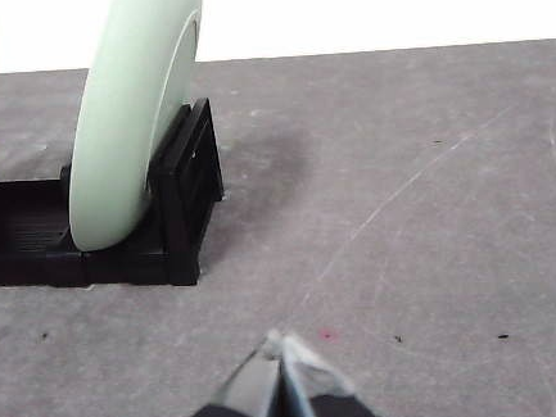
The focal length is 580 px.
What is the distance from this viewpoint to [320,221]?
40.4 centimetres

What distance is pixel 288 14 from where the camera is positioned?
733mm

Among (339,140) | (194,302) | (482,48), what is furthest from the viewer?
(482,48)

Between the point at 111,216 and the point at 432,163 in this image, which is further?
the point at 432,163

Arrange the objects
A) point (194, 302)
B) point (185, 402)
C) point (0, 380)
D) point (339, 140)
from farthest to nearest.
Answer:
point (339, 140) → point (194, 302) → point (0, 380) → point (185, 402)

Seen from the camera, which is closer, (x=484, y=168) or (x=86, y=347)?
(x=86, y=347)

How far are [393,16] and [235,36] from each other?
19.8 centimetres

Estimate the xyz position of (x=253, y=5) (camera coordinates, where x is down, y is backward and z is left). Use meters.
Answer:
(-0.250, -0.731, 0.030)

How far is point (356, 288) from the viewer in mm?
337

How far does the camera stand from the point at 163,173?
31.9 centimetres

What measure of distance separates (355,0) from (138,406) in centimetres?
58.6

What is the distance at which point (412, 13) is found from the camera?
0.72 m

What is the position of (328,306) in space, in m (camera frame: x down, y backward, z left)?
(0.055, -0.325, -0.028)

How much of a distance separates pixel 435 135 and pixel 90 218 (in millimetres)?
321

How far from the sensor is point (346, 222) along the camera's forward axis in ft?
1.31

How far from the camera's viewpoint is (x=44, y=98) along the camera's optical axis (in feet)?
2.25

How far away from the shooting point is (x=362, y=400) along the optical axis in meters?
0.27

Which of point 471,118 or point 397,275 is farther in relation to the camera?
point 471,118

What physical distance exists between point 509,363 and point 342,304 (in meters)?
0.09

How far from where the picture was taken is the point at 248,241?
0.39m

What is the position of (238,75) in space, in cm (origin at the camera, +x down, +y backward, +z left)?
(-16.0, -70.5, 4.8)

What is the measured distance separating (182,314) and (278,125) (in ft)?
0.91

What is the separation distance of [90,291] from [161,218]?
0.07 meters
